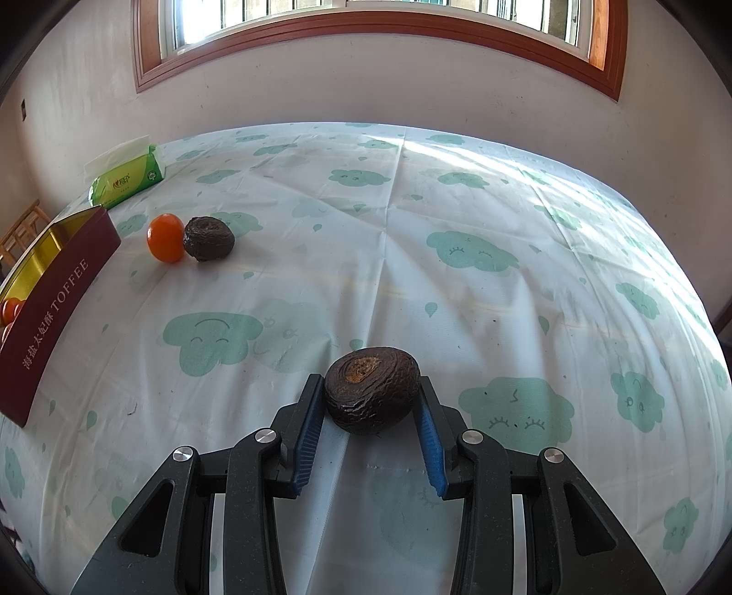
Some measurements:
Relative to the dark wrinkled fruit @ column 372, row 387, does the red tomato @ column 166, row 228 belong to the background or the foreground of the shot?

The background.

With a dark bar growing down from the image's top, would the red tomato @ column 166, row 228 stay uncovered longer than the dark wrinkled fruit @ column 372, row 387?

No.

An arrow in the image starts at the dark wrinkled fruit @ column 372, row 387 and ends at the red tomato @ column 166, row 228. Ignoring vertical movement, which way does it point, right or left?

Left.

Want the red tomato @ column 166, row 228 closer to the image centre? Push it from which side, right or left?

Left.

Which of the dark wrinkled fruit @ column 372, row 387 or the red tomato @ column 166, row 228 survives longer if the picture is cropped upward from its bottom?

The red tomato.

